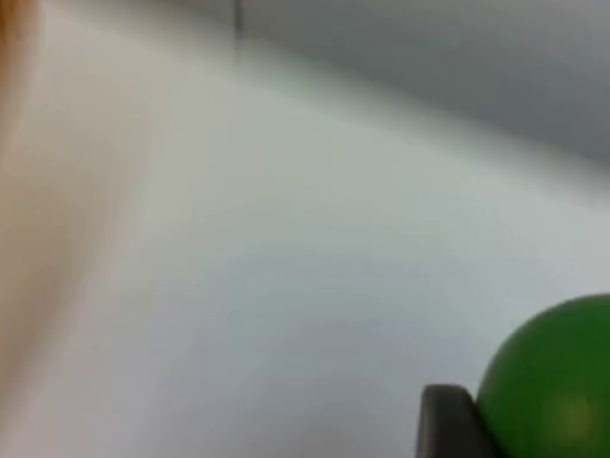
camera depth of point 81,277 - 33.3 cm.
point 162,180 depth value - 36.7 cm.
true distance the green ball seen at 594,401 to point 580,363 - 0.6 cm.
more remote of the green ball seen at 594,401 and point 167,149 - Point 167,149.
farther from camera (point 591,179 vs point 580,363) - Point 591,179.
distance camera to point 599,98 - 40.5 cm.
